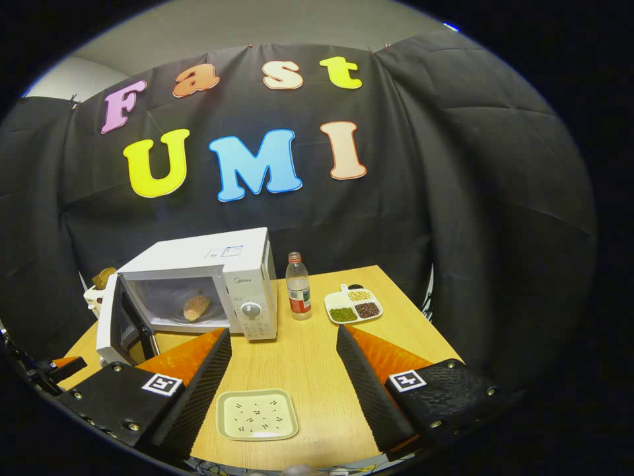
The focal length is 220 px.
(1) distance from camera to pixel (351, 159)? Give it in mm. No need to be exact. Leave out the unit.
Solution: 830
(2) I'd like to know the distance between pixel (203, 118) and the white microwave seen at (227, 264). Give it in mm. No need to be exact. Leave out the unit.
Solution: 734
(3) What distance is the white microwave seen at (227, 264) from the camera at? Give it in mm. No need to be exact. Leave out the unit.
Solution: 401
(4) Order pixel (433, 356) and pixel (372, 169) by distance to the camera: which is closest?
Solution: pixel (433, 356)
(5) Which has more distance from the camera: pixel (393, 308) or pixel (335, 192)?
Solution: pixel (335, 192)
